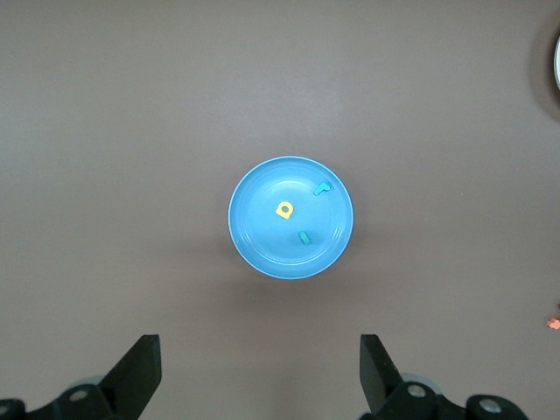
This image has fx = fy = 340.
What's the forward offset of the blue plate near (290, 205) from the fingertips along the tool axis? Roughly is fine. Spell it out. Fifteen inches
State whether the blue plate near (290, 205) appears left or right of the gripper. Right
Looking at this wrist-camera photo, should the end effector go up or down to be pointed right at the blue plate near (290, 205)? Up
